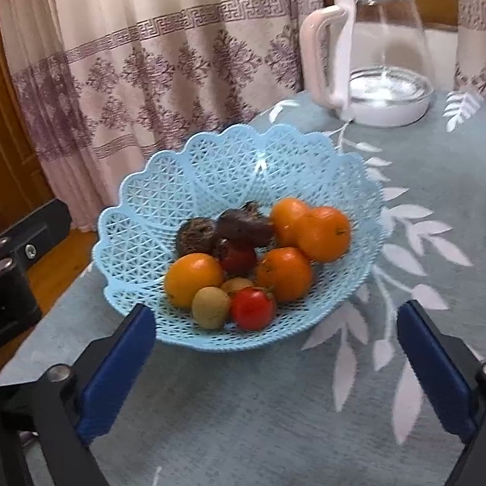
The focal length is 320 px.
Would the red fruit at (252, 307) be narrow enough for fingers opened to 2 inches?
Yes.

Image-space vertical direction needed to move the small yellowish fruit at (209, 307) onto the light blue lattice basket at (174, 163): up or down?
Up.

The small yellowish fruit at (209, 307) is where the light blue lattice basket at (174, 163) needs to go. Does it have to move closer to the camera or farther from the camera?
Closer.

